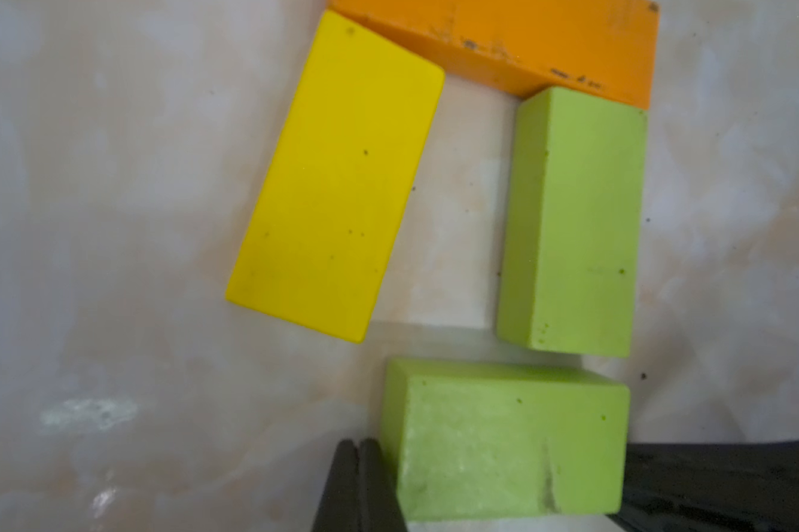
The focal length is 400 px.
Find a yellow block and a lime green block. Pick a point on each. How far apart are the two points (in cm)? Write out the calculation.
Yellow block: at (339, 179), depth ≈ 8.4 cm
Lime green block: at (566, 299), depth ≈ 9.6 cm
Offset across the image ≈ 5.9 cm
Depth offset = 9.6 − 8.4 = 1.2 cm
Straight-line distance = √(offset across the image² + depth offset²) = √(5.9² + 1.2²) = 6.0 cm
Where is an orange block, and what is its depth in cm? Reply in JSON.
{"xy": [518, 23], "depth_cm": 9.5}
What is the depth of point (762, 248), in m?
0.132
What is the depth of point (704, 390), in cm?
12.5
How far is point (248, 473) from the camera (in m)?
0.092
